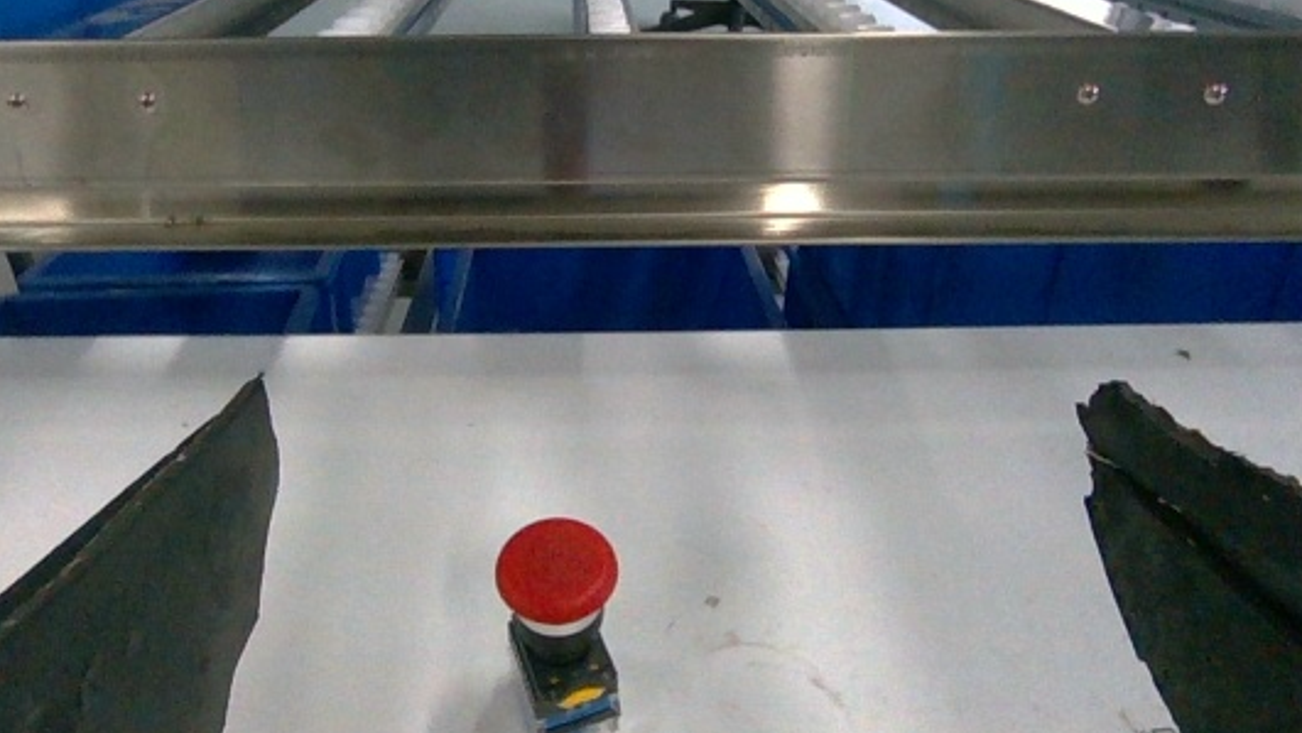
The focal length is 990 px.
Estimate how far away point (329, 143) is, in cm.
42.9
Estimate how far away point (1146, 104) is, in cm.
43.2
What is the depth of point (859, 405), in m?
0.480
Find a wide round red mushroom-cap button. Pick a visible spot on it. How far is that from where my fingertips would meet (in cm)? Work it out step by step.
Where the fingertips would meet: at (669, 450), depth ≈ 10.0 cm
Wide round red mushroom-cap button: at (555, 574), depth ≈ 30.6 cm
Ahead = object depth − fingertip depth = 30.6 − 10.0 = 20.6 cm
Right of the fingertips ≈ -1.7 cm
Down from the fingertips ≈ 8.5 cm
Total distance = √(ahead² + right² + down²) = √(20.6² + (-1.7)² + 8.5²) = 22.3 cm
